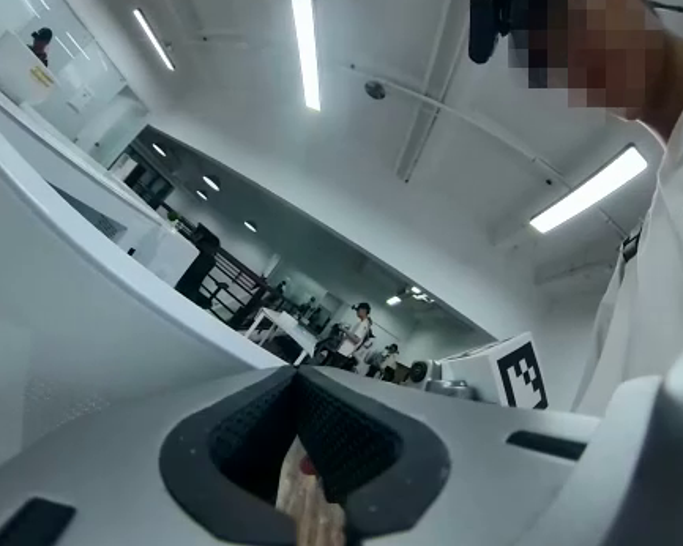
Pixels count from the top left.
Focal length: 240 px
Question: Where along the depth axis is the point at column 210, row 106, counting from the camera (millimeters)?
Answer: 3472 mm.

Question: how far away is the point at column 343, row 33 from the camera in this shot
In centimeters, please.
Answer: 193.9 cm.

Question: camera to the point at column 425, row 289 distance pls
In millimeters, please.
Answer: 3350 mm.

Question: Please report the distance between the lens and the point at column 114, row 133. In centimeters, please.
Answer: 303.5 cm.

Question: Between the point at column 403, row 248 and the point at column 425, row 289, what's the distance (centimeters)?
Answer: 64.8 cm.

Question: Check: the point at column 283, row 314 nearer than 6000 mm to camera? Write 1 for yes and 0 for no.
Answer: 1

